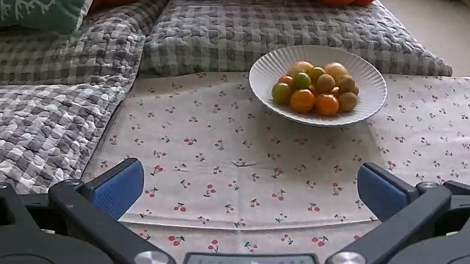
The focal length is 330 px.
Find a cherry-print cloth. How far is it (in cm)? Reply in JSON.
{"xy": [237, 176], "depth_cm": 40.0}
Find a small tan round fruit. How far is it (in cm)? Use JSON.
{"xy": [346, 100], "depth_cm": 46.1}
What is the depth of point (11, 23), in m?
0.549
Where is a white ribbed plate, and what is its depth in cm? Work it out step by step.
Location: (274, 64)
Opposite edges: (250, 81), (386, 89)
Size in pixels = sqrt((386 - 250)**2 + (89 - 81)**2) = 136 px
True size ~ 21.0 cm
Depth = focal length * true size / size in pixels = 330 * 21.0 / 136 = 51.0 cm
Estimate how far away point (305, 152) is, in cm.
43.6
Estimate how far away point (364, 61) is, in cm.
54.6
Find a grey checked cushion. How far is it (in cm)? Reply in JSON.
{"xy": [199, 33], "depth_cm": 58.0}
